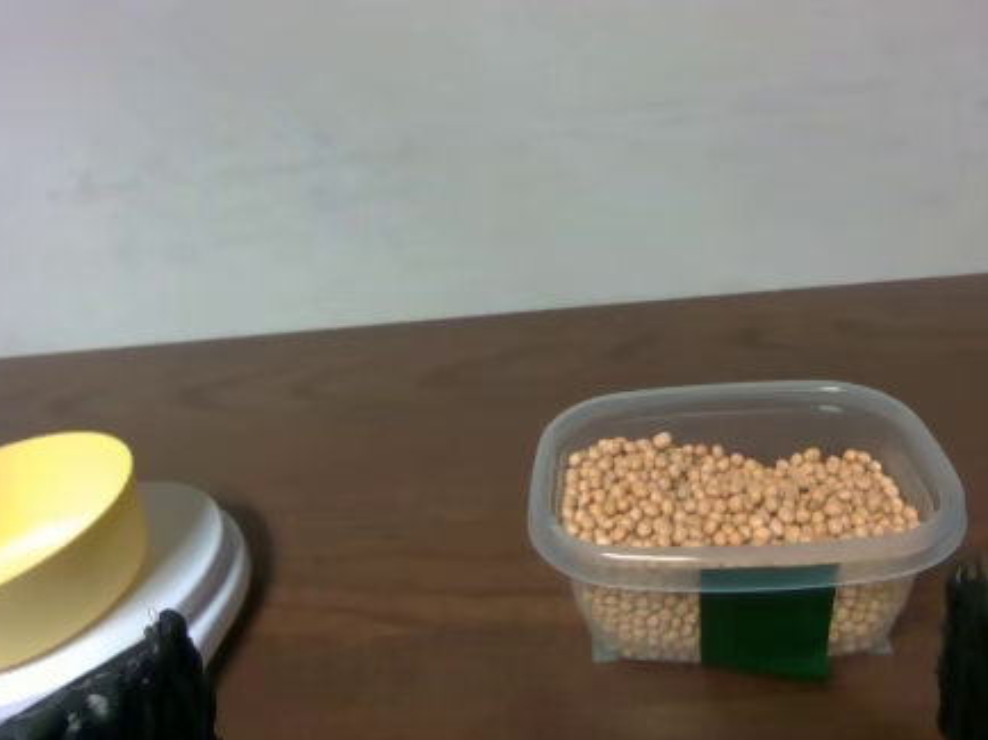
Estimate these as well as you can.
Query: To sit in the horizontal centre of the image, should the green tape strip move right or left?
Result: left
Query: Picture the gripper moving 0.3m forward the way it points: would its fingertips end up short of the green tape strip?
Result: no
